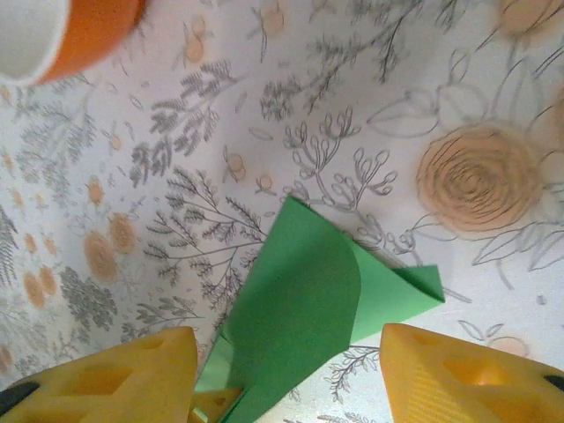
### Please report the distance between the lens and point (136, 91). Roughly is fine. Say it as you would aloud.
Twenty centimetres

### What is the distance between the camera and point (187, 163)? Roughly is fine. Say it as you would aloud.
Nineteen centimetres

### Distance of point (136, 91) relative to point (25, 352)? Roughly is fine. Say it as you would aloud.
Thirty-eight centimetres

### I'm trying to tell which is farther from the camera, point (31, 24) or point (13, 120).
Point (13, 120)

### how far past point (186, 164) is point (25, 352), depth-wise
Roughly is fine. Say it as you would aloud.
Twenty-one centimetres

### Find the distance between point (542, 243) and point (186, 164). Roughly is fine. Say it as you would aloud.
Seventeen centimetres

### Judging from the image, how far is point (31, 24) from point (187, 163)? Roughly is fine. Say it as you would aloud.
Eleven centimetres

